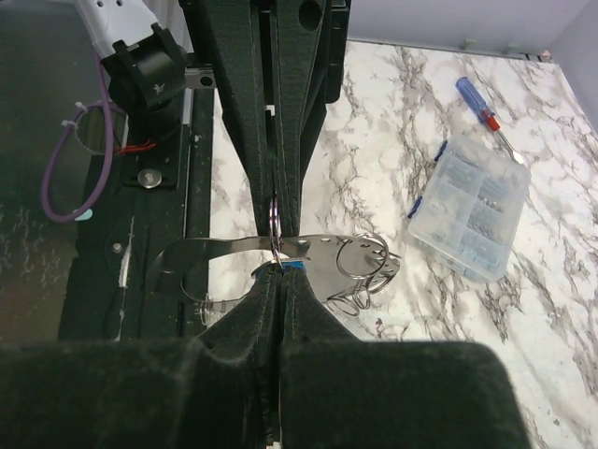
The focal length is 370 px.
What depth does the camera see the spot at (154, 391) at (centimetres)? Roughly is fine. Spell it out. Three centimetres.
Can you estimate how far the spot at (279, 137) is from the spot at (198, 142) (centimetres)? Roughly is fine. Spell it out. Forty-three centimetres.
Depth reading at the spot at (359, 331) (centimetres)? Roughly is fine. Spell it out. Forty-five centimetres.
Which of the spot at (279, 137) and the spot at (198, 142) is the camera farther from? The spot at (198, 142).
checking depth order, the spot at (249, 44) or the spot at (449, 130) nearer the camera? The spot at (249, 44).
